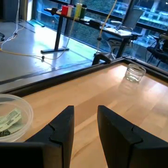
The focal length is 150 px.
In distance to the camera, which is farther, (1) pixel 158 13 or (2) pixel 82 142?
(1) pixel 158 13

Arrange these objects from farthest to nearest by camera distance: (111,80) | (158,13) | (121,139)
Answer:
(158,13)
(111,80)
(121,139)

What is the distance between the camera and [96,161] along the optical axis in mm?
279

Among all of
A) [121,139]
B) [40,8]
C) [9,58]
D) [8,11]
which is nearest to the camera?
[121,139]

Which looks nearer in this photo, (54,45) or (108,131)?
(108,131)

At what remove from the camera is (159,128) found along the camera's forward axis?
1.368 feet

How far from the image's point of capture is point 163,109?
50.9 centimetres

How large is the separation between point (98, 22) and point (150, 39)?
156.1 cm

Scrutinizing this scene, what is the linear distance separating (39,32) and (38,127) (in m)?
4.19

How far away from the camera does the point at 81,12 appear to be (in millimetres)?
2255

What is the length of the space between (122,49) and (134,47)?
1.33 meters

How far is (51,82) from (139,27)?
3.33m

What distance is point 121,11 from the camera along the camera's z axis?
134.73 inches

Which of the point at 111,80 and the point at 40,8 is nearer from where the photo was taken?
the point at 111,80

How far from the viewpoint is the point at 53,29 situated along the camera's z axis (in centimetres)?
446.0

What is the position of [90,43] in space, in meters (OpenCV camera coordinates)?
(0.148, -1.027, 3.895)

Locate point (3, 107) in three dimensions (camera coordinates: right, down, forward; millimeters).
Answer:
(-159, 45, 280)

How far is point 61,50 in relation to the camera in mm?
3256

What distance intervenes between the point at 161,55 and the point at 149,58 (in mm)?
423

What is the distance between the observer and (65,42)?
373.5 cm

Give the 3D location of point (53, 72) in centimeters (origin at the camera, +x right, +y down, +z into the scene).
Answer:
(-48.9, -18.9, 236.2)

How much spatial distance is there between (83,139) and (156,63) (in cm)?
298.5

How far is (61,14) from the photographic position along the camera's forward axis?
7.870 ft
